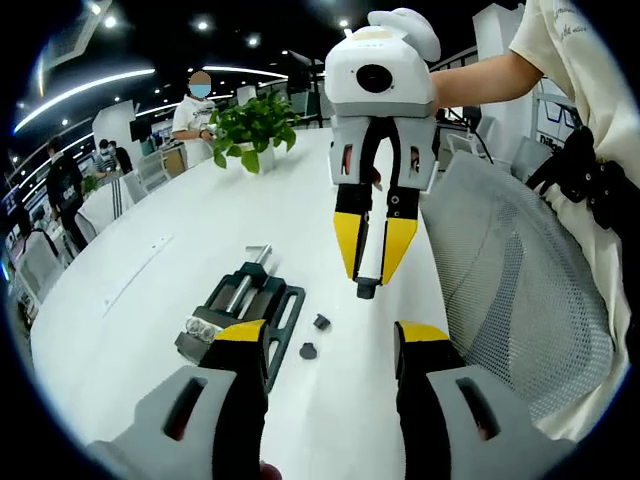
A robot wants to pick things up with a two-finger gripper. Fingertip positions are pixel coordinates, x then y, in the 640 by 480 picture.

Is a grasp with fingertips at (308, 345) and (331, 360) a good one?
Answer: No

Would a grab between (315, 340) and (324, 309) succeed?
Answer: Yes

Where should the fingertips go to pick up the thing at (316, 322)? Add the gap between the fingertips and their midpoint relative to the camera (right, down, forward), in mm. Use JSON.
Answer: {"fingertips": [[305, 328], [339, 322]], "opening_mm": 40, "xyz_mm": [-6, 108, 227]}

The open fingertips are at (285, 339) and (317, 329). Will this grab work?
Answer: No

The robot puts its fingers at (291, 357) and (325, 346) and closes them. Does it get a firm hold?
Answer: Yes

